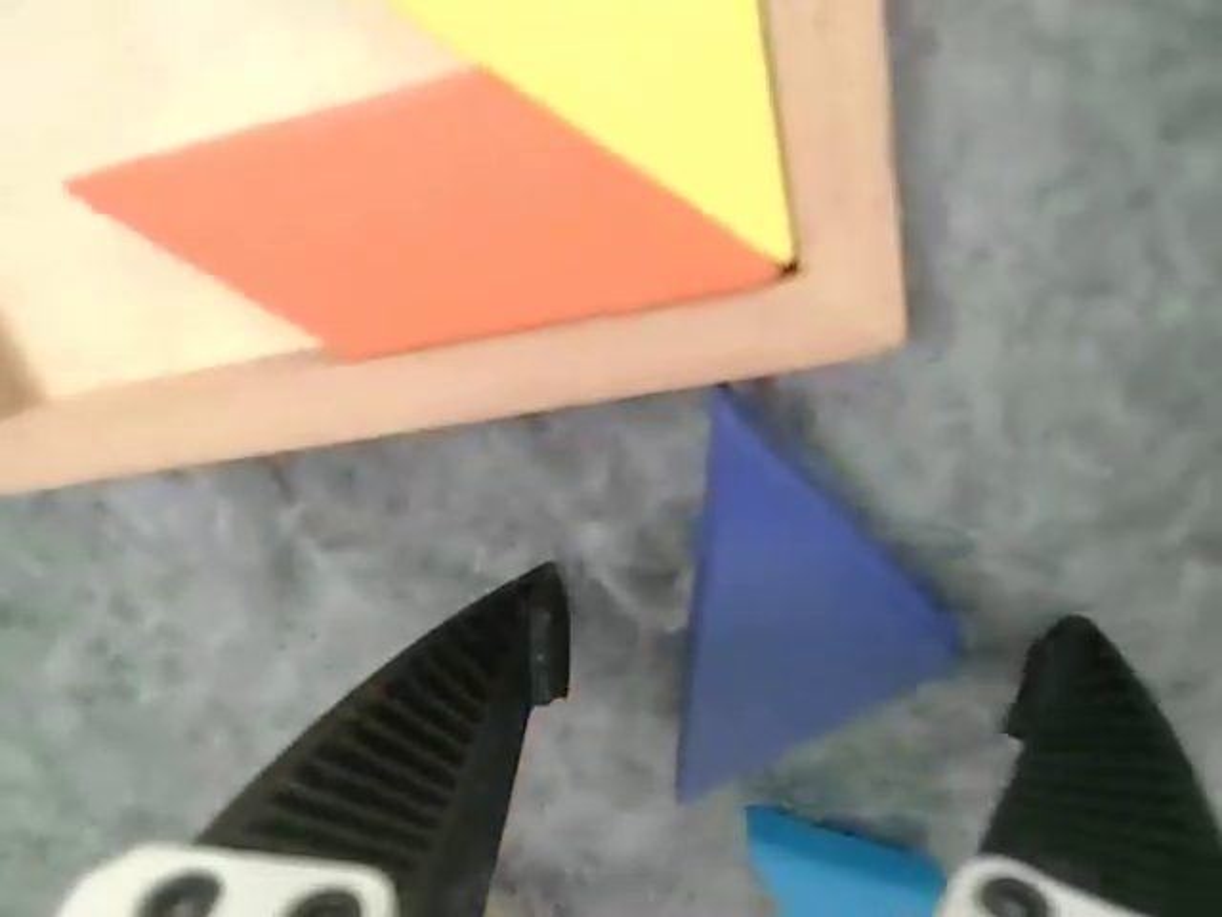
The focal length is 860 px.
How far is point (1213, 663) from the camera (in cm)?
11.8
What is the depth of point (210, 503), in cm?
12.5
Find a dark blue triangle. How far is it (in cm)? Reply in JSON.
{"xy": [802, 612], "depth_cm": 11.6}
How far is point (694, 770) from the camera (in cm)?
13.5
